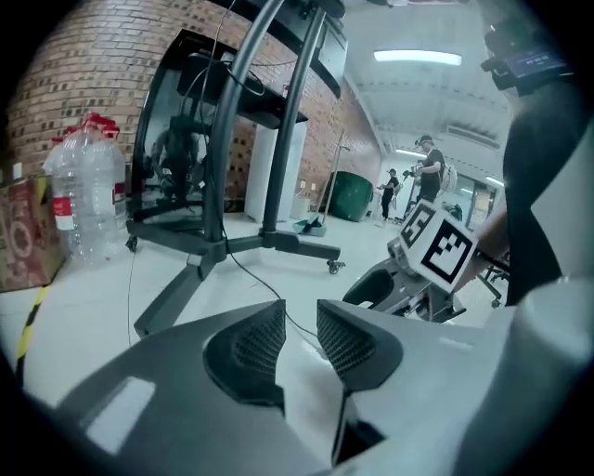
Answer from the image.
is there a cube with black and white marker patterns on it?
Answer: yes, there's a white cube with black marker patterns on the right side.
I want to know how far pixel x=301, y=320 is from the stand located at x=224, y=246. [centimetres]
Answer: ~28 centimetres
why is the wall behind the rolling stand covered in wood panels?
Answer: it's not wood, it's brick.
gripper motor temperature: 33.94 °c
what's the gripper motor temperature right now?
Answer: the gripper motor is at 33.94 °c.
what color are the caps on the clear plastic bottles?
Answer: the bottle caps are red.
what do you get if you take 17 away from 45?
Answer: 45 minus 17 is 28.
